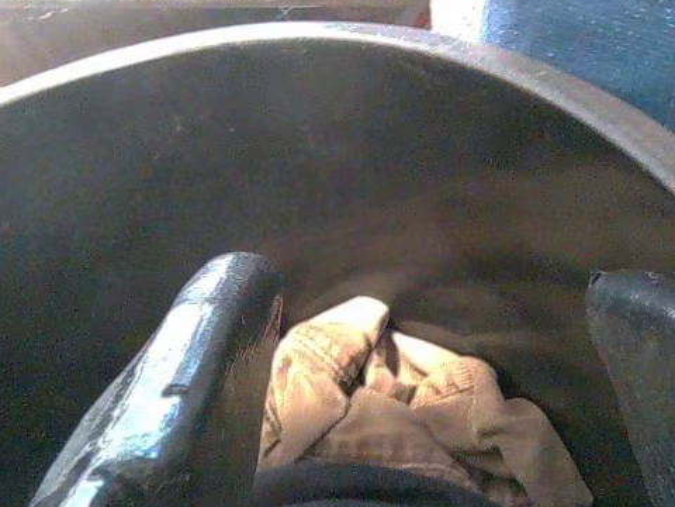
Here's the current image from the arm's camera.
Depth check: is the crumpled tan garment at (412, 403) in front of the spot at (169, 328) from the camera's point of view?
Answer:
no
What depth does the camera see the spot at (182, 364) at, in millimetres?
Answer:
around 68 millimetres
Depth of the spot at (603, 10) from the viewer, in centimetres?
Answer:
around 22.0 centimetres
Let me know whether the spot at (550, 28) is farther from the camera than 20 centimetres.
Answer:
yes
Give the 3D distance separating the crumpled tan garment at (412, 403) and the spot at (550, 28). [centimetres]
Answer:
around 18.3 centimetres
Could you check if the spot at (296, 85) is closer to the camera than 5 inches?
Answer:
no
